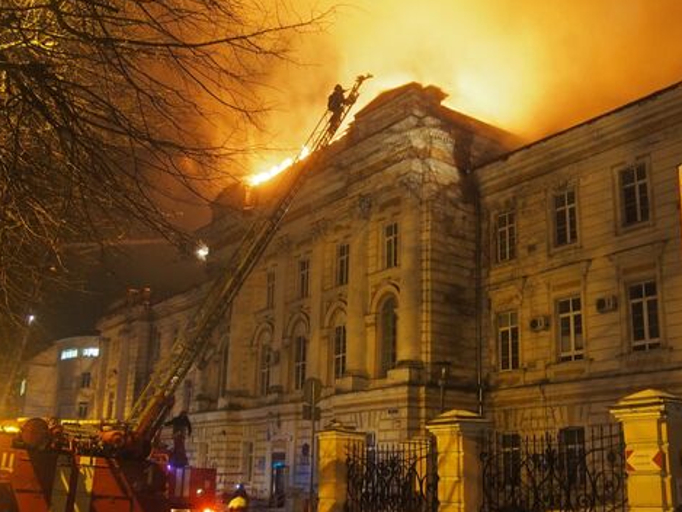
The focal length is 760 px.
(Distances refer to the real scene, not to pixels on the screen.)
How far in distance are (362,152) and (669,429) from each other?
23.8 metres

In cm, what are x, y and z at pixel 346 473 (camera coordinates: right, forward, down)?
(14, 1725, 490)

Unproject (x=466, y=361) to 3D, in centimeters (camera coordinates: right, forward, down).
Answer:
(481, 2913, 405)

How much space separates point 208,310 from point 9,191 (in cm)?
1542

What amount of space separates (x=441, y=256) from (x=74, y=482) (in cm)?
1916

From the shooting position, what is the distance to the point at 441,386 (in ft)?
90.3

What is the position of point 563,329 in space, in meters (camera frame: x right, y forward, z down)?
(7.67, 25.92, 2.53)

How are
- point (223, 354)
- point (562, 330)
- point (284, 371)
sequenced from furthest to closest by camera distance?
point (223, 354) → point (284, 371) → point (562, 330)

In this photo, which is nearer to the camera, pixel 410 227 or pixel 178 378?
pixel 178 378

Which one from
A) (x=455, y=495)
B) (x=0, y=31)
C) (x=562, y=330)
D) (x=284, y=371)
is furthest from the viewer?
(x=284, y=371)

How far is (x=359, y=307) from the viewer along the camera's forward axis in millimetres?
31717

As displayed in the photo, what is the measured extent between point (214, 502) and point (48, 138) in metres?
12.0

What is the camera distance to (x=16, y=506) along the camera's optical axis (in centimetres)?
1143

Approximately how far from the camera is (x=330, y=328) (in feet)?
114

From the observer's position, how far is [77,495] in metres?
12.1

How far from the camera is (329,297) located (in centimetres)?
3485

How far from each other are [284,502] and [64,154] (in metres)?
27.2

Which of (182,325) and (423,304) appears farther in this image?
(182,325)

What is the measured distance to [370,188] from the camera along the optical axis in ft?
106

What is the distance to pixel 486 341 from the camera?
28922 millimetres

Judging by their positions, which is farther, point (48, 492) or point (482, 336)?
point (482, 336)

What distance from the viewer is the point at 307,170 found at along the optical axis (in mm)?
28544

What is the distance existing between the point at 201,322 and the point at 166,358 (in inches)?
68.1
